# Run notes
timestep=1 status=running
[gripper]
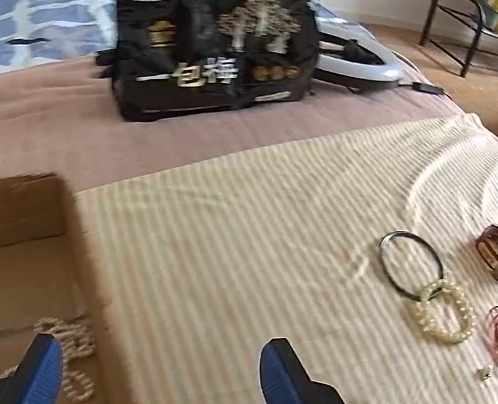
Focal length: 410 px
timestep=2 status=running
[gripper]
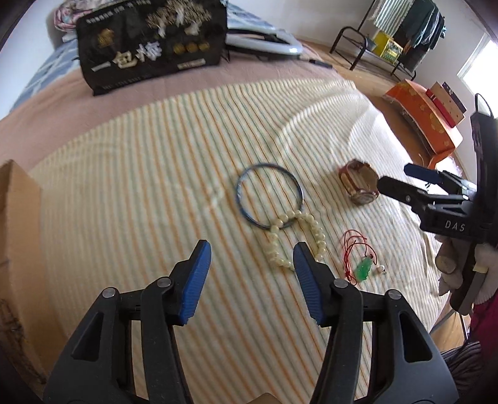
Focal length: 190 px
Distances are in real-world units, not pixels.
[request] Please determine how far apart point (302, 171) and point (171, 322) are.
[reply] 19.3 centimeters
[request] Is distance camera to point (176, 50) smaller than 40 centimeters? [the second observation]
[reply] Yes
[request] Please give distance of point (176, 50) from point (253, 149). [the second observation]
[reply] 21.1 centimeters
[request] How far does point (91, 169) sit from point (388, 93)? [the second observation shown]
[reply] 183.3 centimeters
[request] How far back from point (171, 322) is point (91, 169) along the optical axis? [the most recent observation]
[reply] 9.7 centimeters
